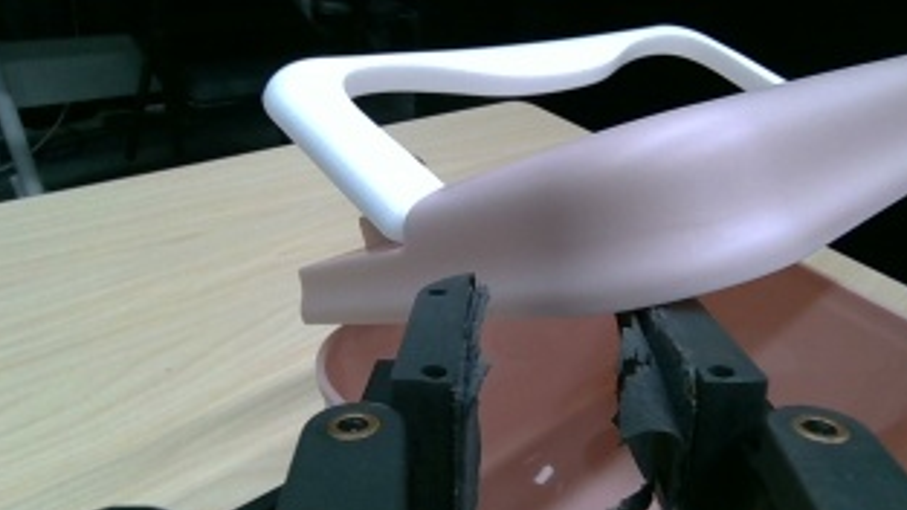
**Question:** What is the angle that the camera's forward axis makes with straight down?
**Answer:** 58 deg

